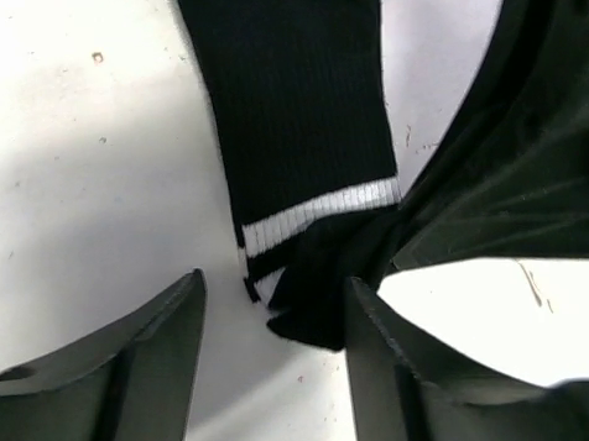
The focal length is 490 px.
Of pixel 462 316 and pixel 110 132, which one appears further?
pixel 462 316

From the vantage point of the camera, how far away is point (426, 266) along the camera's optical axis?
0.581 ft

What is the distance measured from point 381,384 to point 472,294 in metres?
0.164

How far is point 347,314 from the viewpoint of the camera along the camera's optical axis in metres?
0.140

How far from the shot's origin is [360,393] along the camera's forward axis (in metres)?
0.109

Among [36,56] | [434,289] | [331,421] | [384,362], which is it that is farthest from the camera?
[434,289]

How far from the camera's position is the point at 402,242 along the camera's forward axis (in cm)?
16.8

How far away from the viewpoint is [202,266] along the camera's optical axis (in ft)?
0.509

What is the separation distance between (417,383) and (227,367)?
0.335ft

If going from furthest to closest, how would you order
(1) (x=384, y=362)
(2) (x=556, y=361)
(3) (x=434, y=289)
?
1. (2) (x=556, y=361)
2. (3) (x=434, y=289)
3. (1) (x=384, y=362)

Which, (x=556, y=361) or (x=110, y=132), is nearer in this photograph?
(x=110, y=132)

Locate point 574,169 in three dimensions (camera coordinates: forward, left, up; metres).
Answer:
(0.142, -0.082, 0.015)

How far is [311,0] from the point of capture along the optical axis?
0.168 metres

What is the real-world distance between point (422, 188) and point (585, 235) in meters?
0.055

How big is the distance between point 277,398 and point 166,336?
0.270 feet

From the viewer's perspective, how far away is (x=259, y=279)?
16.3 cm

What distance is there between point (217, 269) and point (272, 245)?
0.80 inches

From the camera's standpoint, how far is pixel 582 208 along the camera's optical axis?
14.2 centimetres

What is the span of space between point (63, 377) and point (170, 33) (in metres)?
0.111

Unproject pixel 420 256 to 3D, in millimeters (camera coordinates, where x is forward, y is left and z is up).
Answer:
(172, -44, -13)

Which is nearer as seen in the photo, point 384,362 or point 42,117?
point 384,362

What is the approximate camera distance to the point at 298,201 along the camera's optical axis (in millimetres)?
167

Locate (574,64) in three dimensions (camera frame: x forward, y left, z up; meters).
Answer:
(0.098, -0.057, 0.032)
